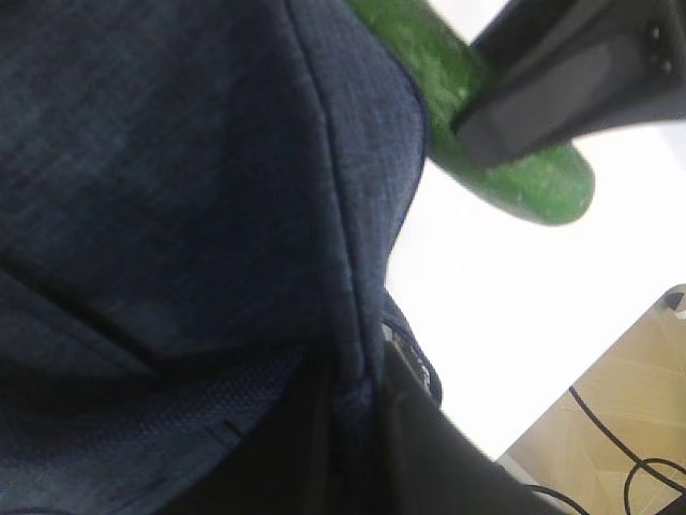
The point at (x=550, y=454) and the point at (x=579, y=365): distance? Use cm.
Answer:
119.8 centimeters
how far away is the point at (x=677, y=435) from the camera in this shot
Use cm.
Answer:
160.1 centimeters
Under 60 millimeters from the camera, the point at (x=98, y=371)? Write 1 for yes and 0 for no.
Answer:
0
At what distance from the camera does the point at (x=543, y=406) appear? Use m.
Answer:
0.364 meters
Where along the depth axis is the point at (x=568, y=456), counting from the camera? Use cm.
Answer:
143.3 centimeters
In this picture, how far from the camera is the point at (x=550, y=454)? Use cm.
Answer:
140.7 centimeters
